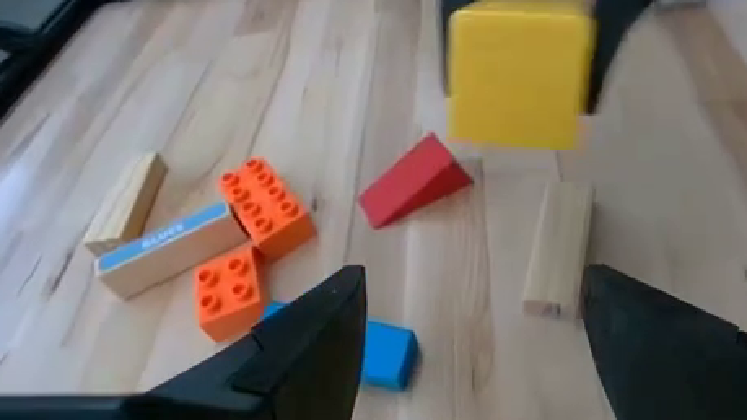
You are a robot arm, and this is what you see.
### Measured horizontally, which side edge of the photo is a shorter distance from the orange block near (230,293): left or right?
left

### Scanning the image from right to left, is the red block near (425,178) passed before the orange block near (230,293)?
yes

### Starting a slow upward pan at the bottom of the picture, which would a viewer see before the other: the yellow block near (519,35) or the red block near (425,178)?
the red block

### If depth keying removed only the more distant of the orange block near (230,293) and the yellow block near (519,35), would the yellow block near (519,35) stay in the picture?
yes

